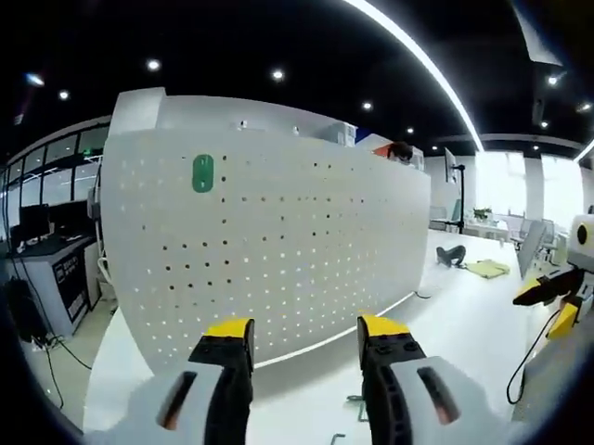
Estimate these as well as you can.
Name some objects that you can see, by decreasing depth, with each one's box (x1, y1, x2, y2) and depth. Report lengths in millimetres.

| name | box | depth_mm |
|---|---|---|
| black computer monitor | [445, 148, 458, 184] | 1607 |
| white pegboard | [101, 130, 430, 372] | 280 |

